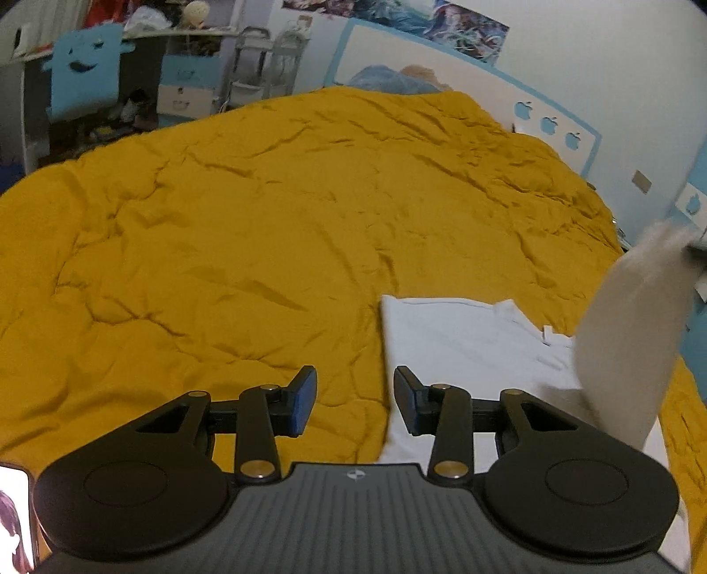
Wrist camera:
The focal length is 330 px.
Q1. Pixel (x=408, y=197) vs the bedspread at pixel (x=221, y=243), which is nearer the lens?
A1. Pretty sure it's the bedspread at pixel (x=221, y=243).

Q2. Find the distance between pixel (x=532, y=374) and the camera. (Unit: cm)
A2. Somewhere near 35.3 cm.

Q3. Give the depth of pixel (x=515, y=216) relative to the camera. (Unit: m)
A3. I'd say 0.773 m.

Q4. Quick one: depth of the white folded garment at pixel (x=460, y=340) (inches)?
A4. Its depth is about 14.0 in.

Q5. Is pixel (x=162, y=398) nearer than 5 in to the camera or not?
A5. nope

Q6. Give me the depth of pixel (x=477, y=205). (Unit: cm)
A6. It's roughly 73.7 cm from the lens.

